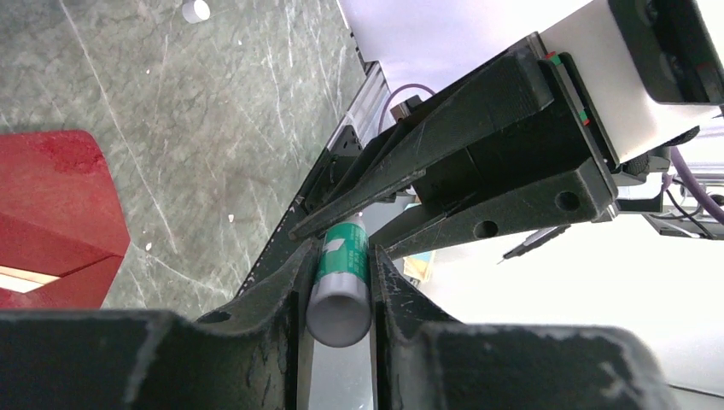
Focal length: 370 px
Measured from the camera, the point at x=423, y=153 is 15cm away.
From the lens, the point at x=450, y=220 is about 16cm away.
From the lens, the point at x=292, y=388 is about 9cm away.
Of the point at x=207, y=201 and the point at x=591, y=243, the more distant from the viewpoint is the point at x=591, y=243.
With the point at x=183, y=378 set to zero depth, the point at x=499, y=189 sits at 11cm.
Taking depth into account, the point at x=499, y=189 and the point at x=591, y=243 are 138cm apart.
